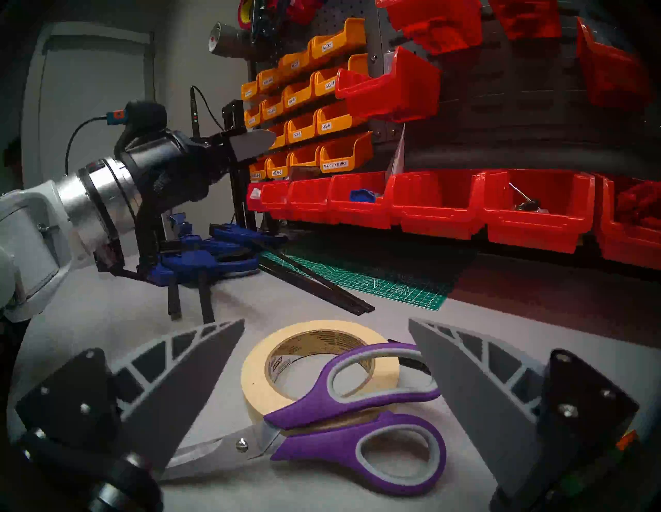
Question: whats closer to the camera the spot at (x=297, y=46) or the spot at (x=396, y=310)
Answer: the spot at (x=396, y=310)

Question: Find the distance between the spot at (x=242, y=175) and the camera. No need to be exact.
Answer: 634 millimeters

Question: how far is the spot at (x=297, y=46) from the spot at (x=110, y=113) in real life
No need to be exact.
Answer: 568 millimeters

